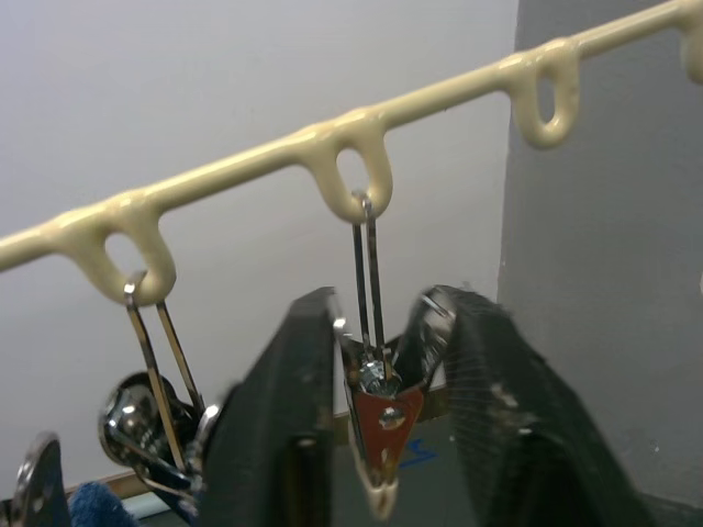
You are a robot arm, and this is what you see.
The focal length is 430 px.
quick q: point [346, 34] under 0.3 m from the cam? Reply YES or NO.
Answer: NO.
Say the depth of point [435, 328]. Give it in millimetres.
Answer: Measured from the camera, point [435, 328] is 92 mm away.
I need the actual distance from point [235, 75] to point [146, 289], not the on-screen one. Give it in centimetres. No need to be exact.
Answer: Point [146, 289] lies at a distance from point [235, 75] of about 65 cm.
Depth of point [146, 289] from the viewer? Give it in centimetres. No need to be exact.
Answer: The range from the camera to point [146, 289] is 11 cm.
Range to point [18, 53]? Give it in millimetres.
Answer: Point [18, 53] appears at a camera distance of 586 mm.
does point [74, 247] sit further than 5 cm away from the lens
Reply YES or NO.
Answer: YES.
